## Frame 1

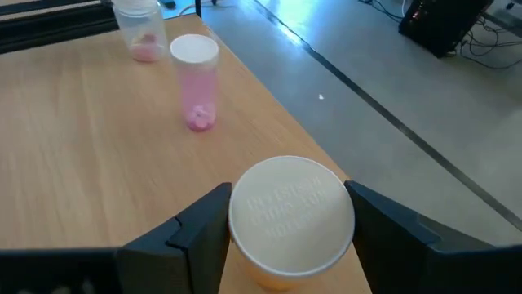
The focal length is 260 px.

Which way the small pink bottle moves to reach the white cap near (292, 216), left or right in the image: right.
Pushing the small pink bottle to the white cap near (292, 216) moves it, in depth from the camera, closer
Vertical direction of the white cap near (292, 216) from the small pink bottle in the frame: down
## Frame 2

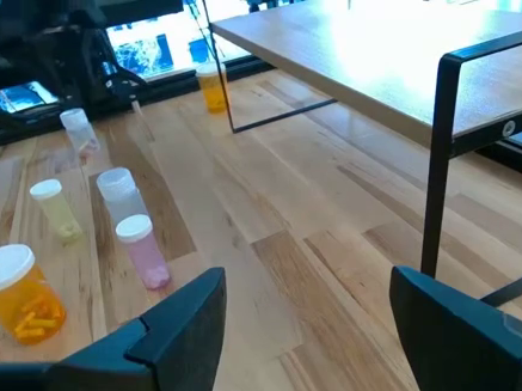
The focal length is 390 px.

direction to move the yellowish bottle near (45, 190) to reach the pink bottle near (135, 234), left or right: right
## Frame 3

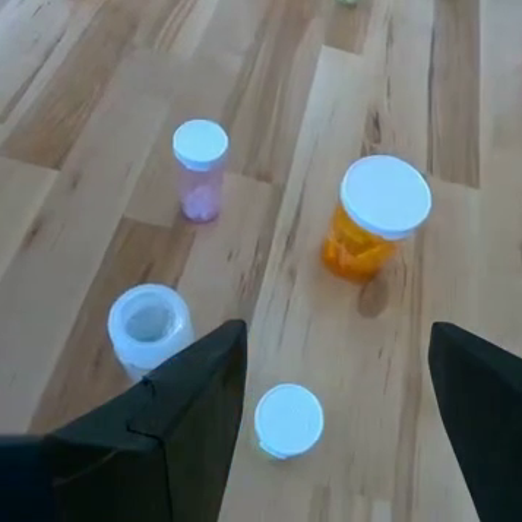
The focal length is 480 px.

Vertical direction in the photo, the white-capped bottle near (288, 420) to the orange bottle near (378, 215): up.
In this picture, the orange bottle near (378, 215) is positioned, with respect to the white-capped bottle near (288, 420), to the right.
